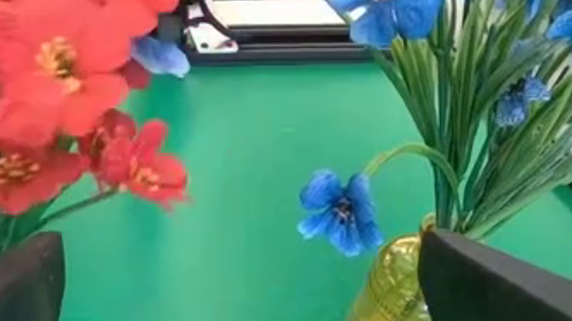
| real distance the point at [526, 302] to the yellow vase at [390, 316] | 26.0 cm. |
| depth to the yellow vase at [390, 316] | 33.3 cm. |
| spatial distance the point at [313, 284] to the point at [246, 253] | 5.8 cm. |
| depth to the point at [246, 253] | 45.0 cm. |
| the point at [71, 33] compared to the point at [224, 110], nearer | The point at [71, 33]. |
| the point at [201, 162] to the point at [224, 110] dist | 9.3 cm. |
